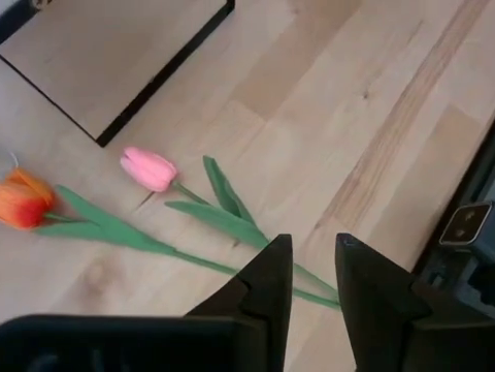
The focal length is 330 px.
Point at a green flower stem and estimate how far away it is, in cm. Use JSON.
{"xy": [176, 185], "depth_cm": 30.4}
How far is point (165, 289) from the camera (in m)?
0.285
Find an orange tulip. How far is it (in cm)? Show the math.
Pixel: (20, 199)
Edge pixels: (5, 222), (34, 178)
Span in pixels = sqrt((34 - 5)^2 + (222 - 178)^2) = 53 px
Real span: about 3.9 cm
Distance = focal length * real span / span in pixels = 330 * 3.9 / 53 = 24.3 cm
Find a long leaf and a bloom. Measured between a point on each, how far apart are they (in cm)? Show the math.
Long leaf: at (229, 199), depth: about 30.9 cm
Bloom: at (151, 169), depth: about 28.0 cm
Gap in the image plane: about 6.8 cm
Depth gap = 30.9 - 28.0 = 2.9 cm
Straight-line distance = sqrt(gap in the image plane^2 + depth gap^2) = sqrt(6.8^2 + 2.9^2) = 7.4 cm
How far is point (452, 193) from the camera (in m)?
0.343
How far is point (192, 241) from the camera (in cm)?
29.7
